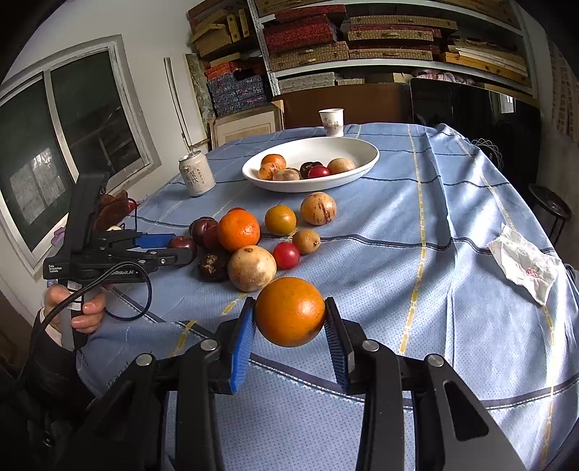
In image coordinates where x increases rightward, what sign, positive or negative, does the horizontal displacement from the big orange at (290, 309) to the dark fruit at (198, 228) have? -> negative
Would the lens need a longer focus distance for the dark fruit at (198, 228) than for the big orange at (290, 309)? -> yes
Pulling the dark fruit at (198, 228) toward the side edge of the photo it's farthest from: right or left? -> right
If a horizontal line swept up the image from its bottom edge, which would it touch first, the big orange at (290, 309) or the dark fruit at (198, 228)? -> the big orange
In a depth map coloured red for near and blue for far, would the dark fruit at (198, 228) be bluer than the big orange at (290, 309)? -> yes
